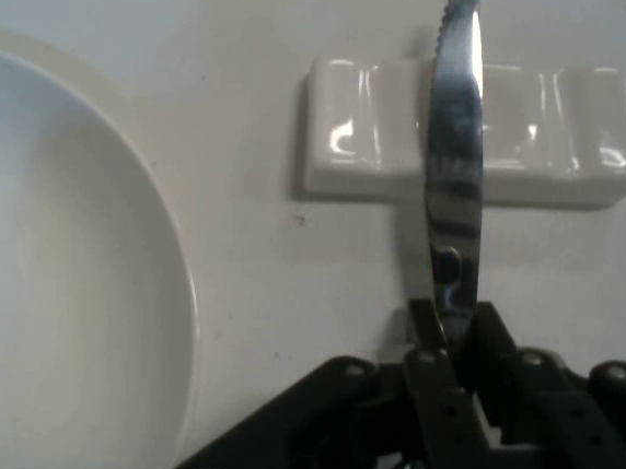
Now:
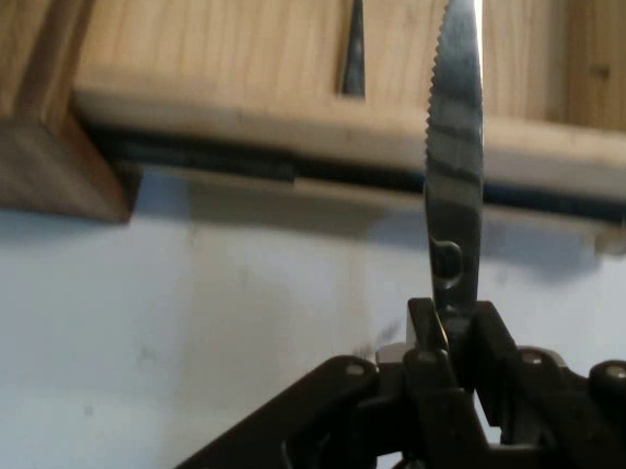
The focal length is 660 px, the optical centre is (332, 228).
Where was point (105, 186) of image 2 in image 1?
out of view
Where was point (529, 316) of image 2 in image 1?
out of view
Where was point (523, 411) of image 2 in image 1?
on the gripper
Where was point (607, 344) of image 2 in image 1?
out of view
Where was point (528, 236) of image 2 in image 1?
out of view
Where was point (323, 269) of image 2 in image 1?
out of view
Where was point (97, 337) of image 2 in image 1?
out of view
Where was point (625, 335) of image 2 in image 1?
out of view
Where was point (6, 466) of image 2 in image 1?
out of view
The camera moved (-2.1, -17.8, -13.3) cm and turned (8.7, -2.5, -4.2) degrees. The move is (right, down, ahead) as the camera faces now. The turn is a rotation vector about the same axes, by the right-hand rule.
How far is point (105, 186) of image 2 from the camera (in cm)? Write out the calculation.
Same point in image 1: out of view, so can't triangulate
Estimated depth ~ 35.3 cm
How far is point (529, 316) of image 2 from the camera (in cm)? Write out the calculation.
Same point in image 1: out of view, so can't triangulate
Estimated depth ~ 38.6 cm
